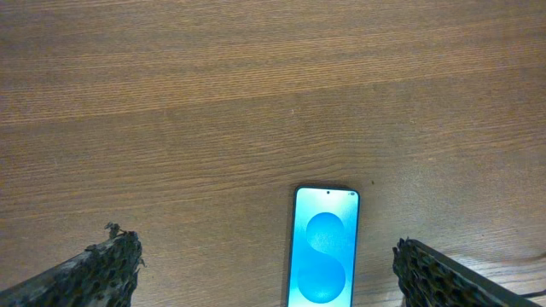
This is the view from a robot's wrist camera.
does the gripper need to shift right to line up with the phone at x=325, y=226 Yes.
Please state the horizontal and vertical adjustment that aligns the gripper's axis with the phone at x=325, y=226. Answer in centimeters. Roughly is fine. It's 6 cm to the right and 14 cm down.
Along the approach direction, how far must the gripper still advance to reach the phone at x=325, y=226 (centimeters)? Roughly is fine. 18 cm along the approach axis.
